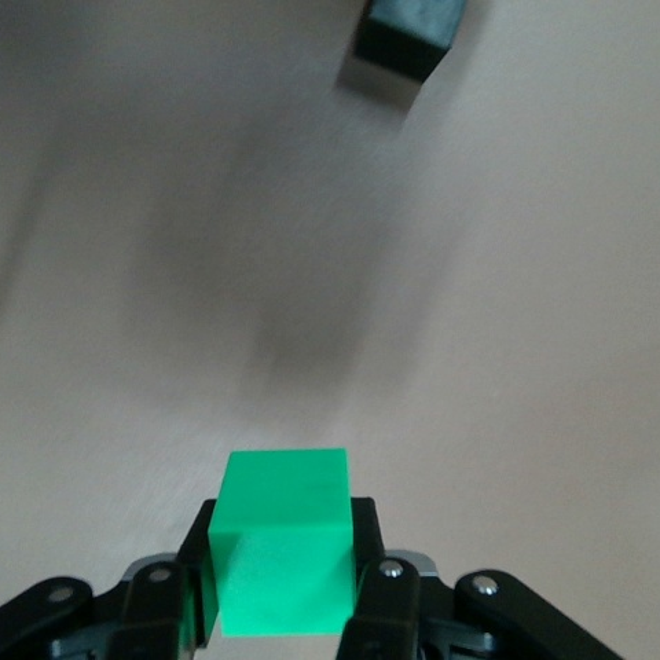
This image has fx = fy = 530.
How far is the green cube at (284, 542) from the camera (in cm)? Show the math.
Real size ≈ 3.3 cm
Opposite edges: (211, 546), (352, 540)
Size in pixels = sqrt((352 - 211)^2 + (546 - 540)^2) = 141 px
Distance from the camera = focal length * real size / size in pixels = 530 * 3.3 / 141 = 12.4 cm
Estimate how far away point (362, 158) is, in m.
0.239
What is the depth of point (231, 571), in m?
0.126
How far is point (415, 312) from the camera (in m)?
0.246
